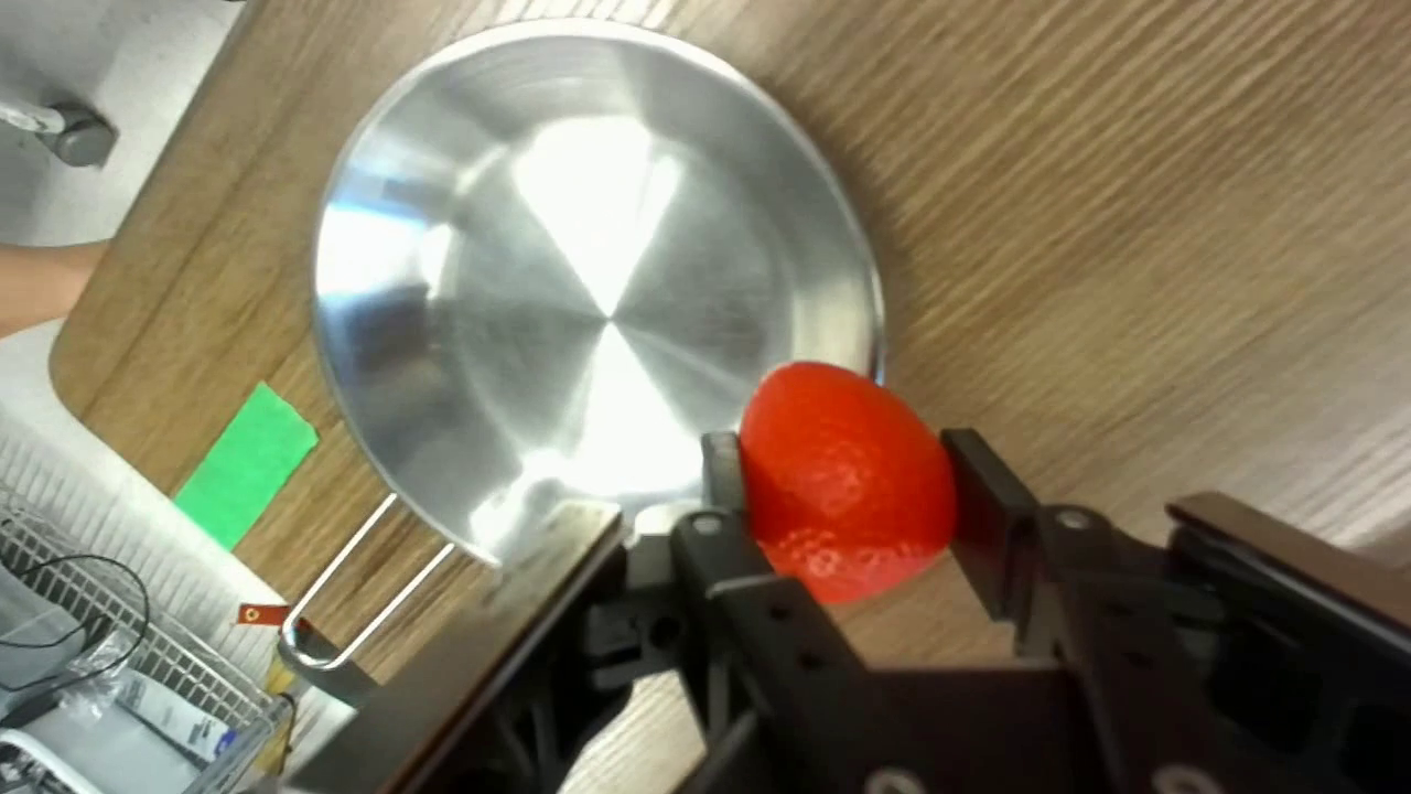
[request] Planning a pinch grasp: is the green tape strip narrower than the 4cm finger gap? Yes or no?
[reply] yes
